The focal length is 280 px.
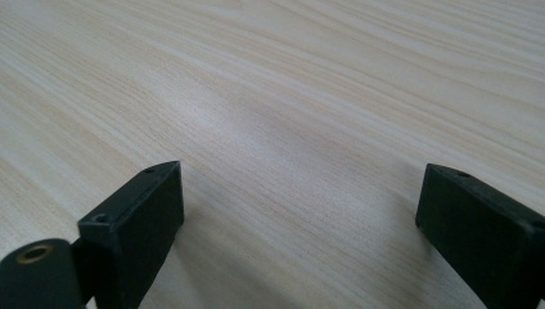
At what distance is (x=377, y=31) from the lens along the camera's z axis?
0.15 m

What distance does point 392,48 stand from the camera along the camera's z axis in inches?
5.63

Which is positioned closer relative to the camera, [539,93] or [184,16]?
[539,93]

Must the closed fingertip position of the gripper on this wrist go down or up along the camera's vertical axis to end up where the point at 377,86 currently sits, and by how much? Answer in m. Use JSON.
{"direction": "up", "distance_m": 0.038}

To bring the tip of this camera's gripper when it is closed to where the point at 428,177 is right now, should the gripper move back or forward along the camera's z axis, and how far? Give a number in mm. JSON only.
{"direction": "back", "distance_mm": 31}

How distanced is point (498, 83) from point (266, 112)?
0.11 m

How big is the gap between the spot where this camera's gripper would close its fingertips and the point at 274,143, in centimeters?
1.4

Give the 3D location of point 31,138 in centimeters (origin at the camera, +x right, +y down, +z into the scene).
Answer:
(-10.2, -0.7, 11.8)

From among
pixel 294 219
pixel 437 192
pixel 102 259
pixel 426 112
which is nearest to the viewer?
pixel 102 259

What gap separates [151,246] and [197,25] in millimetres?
126

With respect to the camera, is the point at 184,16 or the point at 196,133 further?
the point at 184,16

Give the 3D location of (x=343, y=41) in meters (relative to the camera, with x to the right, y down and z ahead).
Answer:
(0.037, -0.059, 0.146)

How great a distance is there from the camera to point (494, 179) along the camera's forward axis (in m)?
0.11

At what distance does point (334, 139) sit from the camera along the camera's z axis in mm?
117

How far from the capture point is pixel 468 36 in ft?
0.48

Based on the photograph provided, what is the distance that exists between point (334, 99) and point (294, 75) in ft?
0.08

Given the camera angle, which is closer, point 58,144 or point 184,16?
point 58,144

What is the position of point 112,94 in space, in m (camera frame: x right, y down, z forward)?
(-0.074, -0.028, 0.129)

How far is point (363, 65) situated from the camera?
0.14m

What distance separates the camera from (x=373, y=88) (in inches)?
5.14

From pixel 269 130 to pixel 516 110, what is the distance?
111 millimetres

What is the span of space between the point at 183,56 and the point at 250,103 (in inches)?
1.82

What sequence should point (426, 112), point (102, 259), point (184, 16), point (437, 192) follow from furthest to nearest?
point (184, 16), point (426, 112), point (437, 192), point (102, 259)

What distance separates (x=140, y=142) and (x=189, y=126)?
0.83 inches

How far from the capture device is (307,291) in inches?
3.55

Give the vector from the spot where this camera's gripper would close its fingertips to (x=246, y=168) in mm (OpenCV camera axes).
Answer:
(-19, -1, -1)

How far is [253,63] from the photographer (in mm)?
138
